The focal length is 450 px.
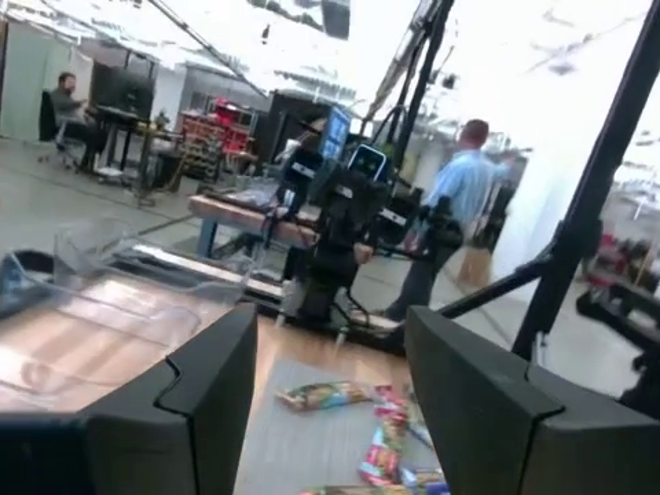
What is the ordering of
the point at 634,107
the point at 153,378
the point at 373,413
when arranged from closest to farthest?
the point at 153,378, the point at 373,413, the point at 634,107

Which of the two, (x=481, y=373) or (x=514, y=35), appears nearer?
(x=481, y=373)

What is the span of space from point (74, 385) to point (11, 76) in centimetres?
595.5

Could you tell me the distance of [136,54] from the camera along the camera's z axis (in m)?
5.252

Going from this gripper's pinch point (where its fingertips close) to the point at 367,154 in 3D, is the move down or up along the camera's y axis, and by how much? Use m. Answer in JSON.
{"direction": "up", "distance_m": 0.151}

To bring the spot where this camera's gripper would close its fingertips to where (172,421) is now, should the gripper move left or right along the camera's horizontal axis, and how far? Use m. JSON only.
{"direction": "left", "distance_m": 0.022}

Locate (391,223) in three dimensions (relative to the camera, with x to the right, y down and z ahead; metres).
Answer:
(0.081, -0.032, 0.608)

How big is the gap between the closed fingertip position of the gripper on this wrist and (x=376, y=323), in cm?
77.5

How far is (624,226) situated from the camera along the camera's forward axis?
175.41 inches

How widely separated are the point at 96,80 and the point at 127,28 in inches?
28.89

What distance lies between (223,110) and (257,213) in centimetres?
379.7

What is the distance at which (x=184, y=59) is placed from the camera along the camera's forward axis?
5.316 meters

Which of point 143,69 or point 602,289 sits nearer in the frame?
point 602,289

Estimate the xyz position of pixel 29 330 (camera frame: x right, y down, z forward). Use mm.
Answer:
(-357, 99, 500)

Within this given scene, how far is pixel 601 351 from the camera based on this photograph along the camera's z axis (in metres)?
3.639

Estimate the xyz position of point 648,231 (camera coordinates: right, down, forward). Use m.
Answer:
(2.967, -0.147, 4.353)

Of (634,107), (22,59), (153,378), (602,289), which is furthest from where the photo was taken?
(22,59)

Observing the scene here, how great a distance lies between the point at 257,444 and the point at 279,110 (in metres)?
4.258

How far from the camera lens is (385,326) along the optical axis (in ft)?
2.832

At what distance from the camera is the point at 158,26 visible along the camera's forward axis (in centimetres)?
523.5

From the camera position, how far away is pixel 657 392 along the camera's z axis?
86.2 cm

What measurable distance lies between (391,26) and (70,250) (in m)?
5.046

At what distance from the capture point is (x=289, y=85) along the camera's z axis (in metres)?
5.280

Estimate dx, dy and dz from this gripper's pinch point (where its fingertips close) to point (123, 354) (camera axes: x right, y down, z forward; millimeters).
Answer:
(-251, 108, 405)

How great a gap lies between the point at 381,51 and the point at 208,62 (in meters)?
2.069

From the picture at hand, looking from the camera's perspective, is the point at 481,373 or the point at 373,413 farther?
the point at 373,413

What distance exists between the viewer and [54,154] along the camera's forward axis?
5228mm
